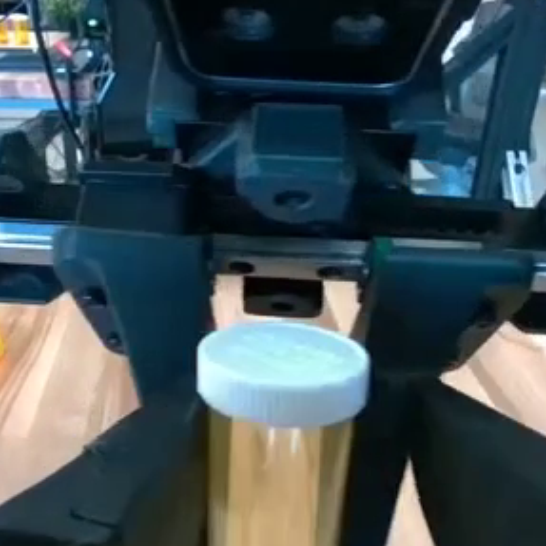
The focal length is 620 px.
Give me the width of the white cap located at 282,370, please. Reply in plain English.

roughly 2.5 centimetres

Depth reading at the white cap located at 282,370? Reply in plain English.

Its depth is about 9.0 centimetres.

